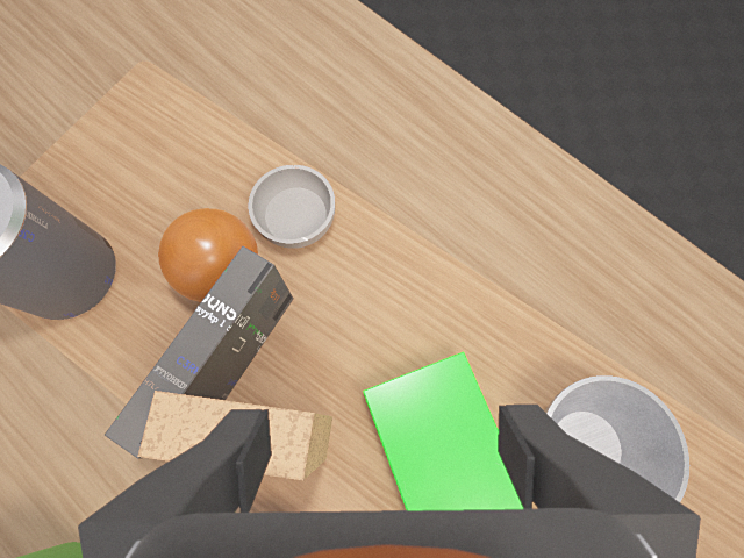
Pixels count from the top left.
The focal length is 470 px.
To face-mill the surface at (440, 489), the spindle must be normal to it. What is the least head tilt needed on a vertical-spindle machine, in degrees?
0

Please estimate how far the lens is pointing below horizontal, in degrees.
73

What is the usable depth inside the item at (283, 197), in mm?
22

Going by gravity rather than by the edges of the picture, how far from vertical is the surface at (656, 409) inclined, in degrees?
12

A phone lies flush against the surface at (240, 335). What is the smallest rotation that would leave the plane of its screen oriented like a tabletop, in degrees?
90

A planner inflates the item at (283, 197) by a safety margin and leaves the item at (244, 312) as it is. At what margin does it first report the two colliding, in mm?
26

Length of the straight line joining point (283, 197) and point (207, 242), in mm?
95

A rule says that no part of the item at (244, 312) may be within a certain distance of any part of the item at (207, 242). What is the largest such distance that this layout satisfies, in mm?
3

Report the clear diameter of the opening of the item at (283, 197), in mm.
59

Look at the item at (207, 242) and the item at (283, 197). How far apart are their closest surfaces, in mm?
6

